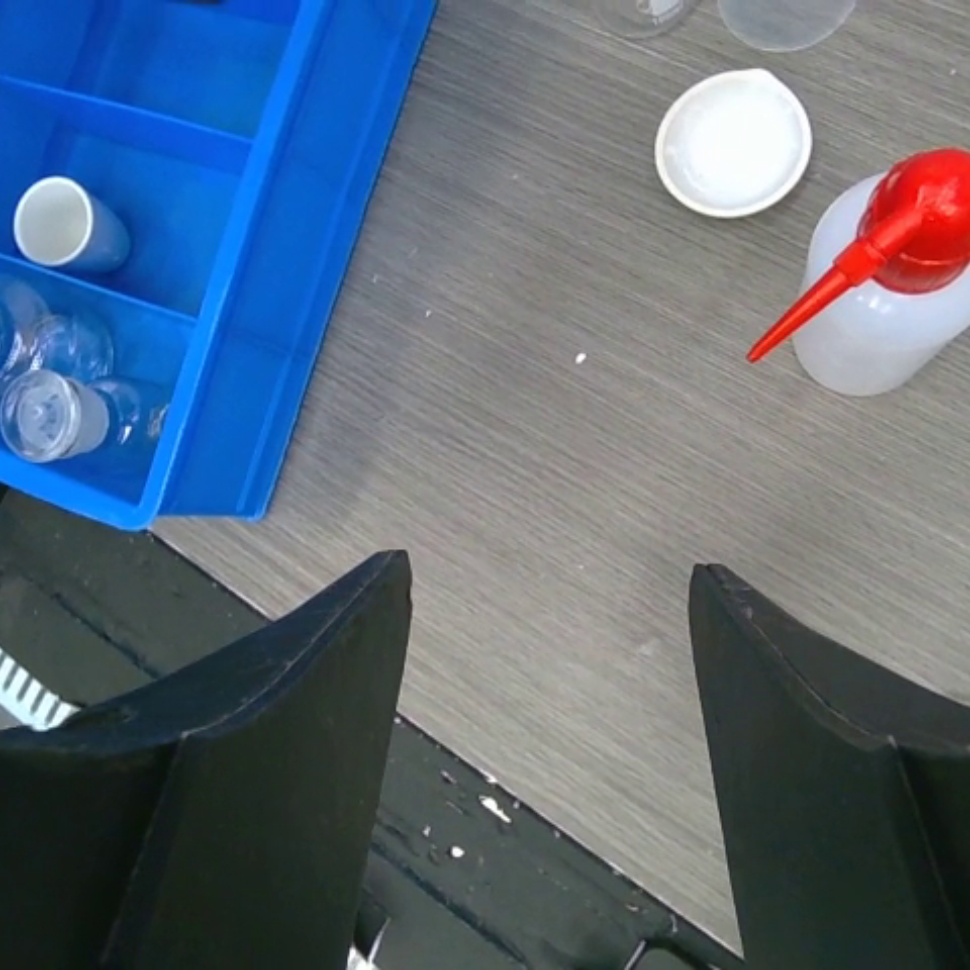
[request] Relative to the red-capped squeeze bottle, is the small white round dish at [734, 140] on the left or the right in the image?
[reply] Left.
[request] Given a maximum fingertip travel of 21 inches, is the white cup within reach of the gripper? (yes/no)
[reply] Yes.
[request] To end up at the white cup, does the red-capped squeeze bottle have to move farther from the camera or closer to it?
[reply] Farther.
